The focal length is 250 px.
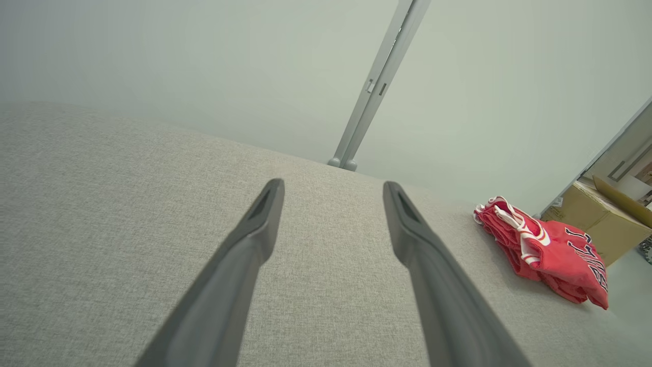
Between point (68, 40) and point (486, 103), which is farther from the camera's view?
point (486, 103)

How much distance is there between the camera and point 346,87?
0.634m

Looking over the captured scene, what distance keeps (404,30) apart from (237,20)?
379 mm

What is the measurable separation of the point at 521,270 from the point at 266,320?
356mm

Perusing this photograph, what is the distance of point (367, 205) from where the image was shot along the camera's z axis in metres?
0.355

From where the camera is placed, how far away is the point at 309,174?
373mm

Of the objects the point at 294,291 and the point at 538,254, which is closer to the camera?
the point at 294,291

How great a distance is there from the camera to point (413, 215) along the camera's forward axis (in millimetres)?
90

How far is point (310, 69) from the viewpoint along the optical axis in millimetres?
600

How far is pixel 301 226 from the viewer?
0.278 m

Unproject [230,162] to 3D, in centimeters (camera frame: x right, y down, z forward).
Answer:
(-12.6, -2.1, 33.3)

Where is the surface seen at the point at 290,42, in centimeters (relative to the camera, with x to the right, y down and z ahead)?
(-8.0, -30.8, 56.2)

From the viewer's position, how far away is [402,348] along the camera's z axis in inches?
8.19

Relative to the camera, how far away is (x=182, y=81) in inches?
22.43

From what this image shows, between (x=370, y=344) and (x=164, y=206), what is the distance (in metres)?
0.223

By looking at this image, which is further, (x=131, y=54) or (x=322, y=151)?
(x=322, y=151)

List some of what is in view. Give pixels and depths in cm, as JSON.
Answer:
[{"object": "garment", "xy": [550, 250], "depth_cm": 31.8}]

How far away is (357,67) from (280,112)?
22.4 cm
